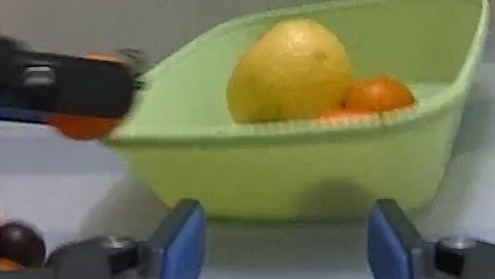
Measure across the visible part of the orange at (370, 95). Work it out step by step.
Actual size ≈ 3.2 cm
Opposite edges: (345, 99), (410, 91)
Size in the image = √((410 - 345)² + (99 - 91)²) = 65 px
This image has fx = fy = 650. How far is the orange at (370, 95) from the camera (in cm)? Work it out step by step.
Distance = focal length × actual size / size in the image = 650 × 3.2 / 65 = 32.0 cm
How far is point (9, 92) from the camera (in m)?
0.162
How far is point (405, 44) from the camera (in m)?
0.379
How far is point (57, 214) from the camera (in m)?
0.332
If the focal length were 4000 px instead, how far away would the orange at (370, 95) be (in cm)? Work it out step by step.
Distance = focal length × actual size / size in the image = 4000 × 3.2 / 65 = 196.9 cm
